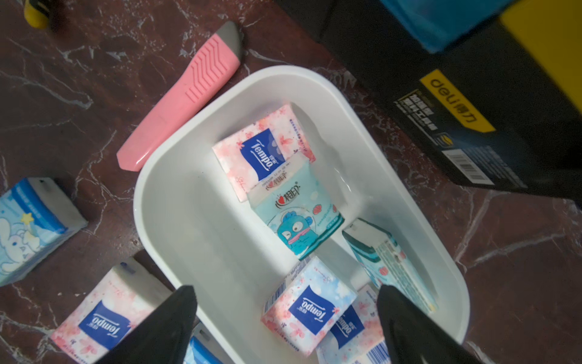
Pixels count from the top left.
how far away is the light blue cartoon pack at (289, 200) from the camera in this shot -> 0.153 m
Tell me the width of the light blue cartoon pack at (289, 200) in the real world. -> 0.051 m
how far away is the pink Tempo pack at (251, 153) from the camera in this shot -> 0.171 m
How long is the light blue cartoon pack at (289, 200) at its longest point? -> 0.073 m
